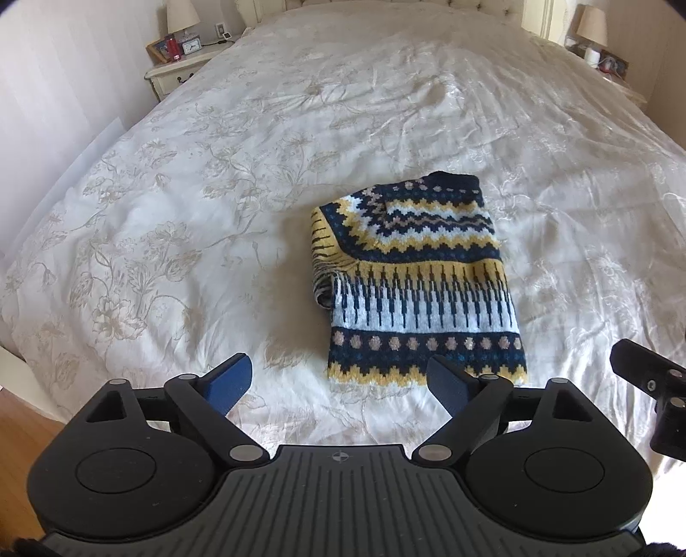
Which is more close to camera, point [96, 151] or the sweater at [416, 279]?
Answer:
sweater at [416, 279]
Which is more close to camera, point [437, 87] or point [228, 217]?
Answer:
point [228, 217]
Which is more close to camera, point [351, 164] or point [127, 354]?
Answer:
point [127, 354]
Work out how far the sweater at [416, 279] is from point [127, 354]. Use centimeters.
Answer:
36.7
